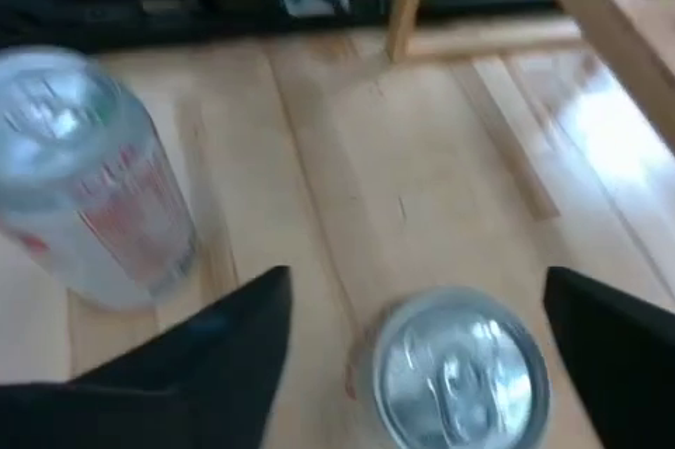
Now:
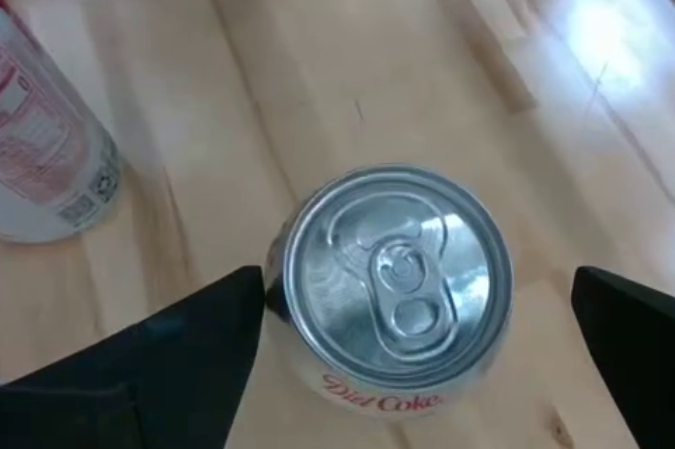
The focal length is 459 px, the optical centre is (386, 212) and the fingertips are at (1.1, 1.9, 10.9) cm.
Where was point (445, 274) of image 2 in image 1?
[495, 380]
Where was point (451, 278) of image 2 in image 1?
[500, 383]
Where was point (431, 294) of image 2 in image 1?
[485, 399]
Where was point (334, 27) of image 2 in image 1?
[384, 132]
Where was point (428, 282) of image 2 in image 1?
[483, 391]
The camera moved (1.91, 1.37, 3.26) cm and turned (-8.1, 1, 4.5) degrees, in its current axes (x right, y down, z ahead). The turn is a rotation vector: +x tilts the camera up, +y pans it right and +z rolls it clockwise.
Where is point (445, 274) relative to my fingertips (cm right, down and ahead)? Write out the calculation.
Same point in image 1: (495, 380)
Lens distortion: small
Without the rotation = (495, 380) rotated by (8.1, -1, -4.5) degrees = (492, 301)
Parallax in x = 492 − 445 = 47 px
Pixels from centre = 492 − 386 = 106 px
Depth = (focal length × move right − pixels from centre × move ahead) ÷ parallax = (459 × 1.91 − 106 × 3.26) ÷ 47 = (876.69 − 345.56) ÷ 47 = 531.13 ÷ 47 = 11.3 cm
Right of the camera = (x − centre x) × depth ÷ focal length = (445 − 386) × 11.3 ÷ 459 = 1.5 cm
Down from the camera = (y − centre y) × depth ÷ focal length = (274 − 212) × 11.3 ÷ 459 = 1.5 cm
From the fingertips = (right, down, depth) − fingertips = (1.5, 1.5, 11.3) − (1.1, 1.9, 10.9) = (0.4, -0.4, 0.4) cm
Between the fingers? yes
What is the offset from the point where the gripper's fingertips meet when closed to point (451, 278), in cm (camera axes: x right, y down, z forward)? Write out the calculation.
Same point in image 1: (500, 383)
Lens distortion: small
Without the rotation = (500, 383) rotated by (8.1, -1, -4.5) degrees = (497, 303)
Parallax in x = 497 − 451 = 46 px
Pixels from centre = 497 − 386 = 111 px
Depth = (focal length × move right − pixels from centre × move ahead) ÷ parallax = (459 × 1.91 − 111 × 3.26) ÷ 46 = (876.69 − 361.86) ÷ 46 = 514.83 ÷ 46 = 11.2 cm
Right of the camera = (x − centre x) × depth ÷ focal length = (451 − 386) × 11.2 ÷ 459 = 1.6 cm
Down from the camera = (y − centre y) × depth ÷ focal length = (278 − 212) × 11.2 ÷ 459 = 1.6 cm
From the fingertips = (right, down, depth) − fingertips = (1.6, 1.6, 11.2) − (1.1, 1.9, 10.9) = (0.5, -0.3, 0.3) cm
Between the fingers? yes
